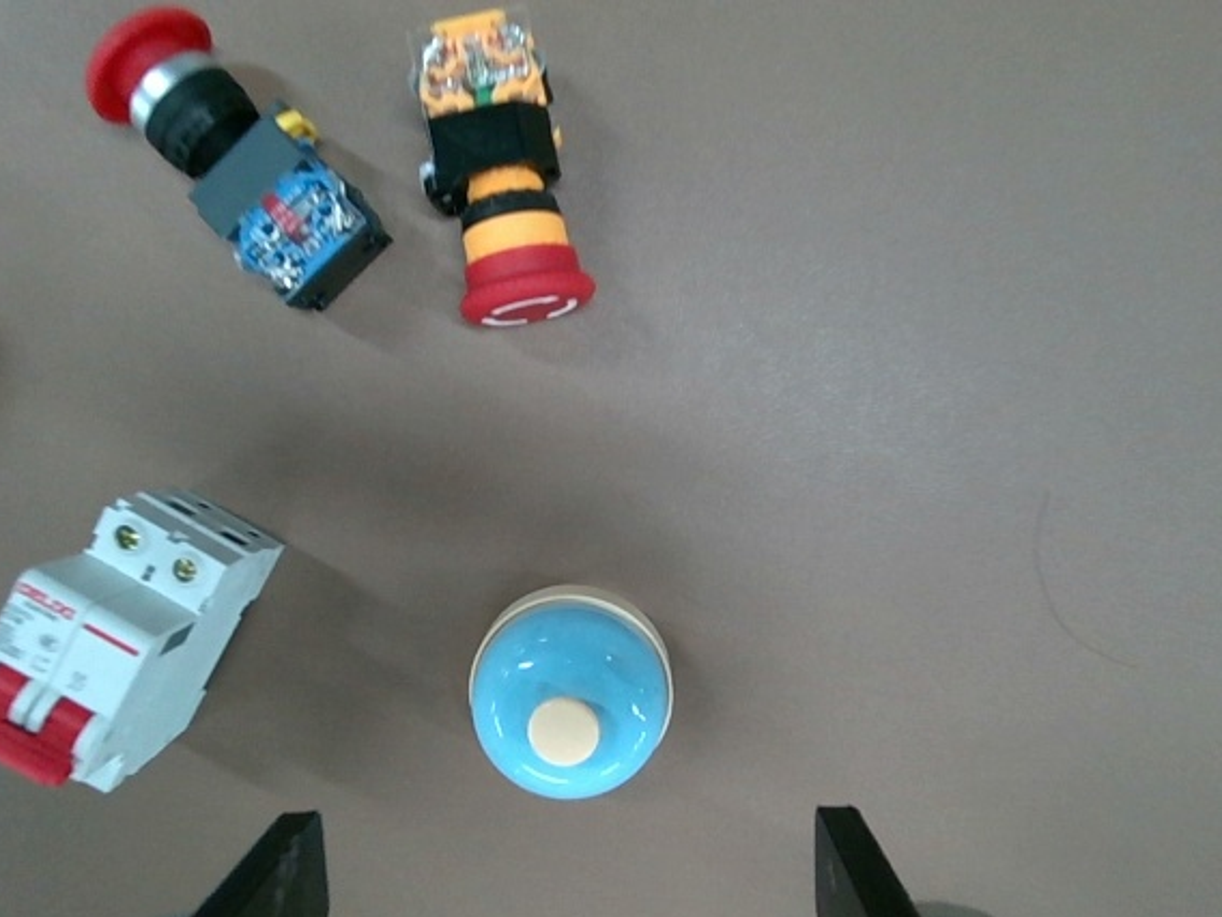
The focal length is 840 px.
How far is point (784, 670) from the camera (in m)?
0.27
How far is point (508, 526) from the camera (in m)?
0.26
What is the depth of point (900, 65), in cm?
24.1
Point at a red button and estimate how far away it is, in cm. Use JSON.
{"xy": [158, 33], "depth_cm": 21.5}
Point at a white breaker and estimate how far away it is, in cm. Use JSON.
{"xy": [110, 636], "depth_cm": 20.4}
